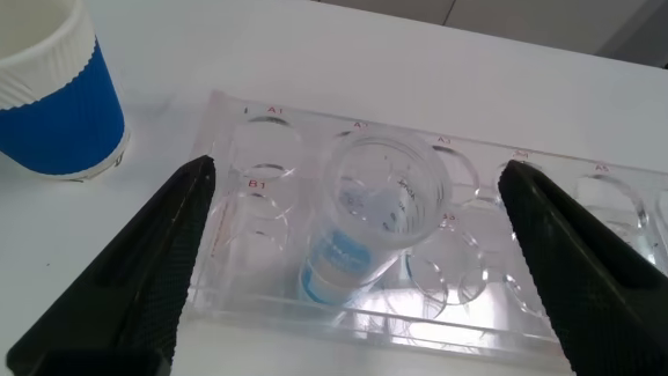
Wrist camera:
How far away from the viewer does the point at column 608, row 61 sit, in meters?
0.313 m
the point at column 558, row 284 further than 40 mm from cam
yep
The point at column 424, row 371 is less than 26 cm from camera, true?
yep
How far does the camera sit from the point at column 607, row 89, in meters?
0.298 m
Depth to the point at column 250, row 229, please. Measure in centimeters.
18.9 cm
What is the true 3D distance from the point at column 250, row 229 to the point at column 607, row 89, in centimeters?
29.6 cm
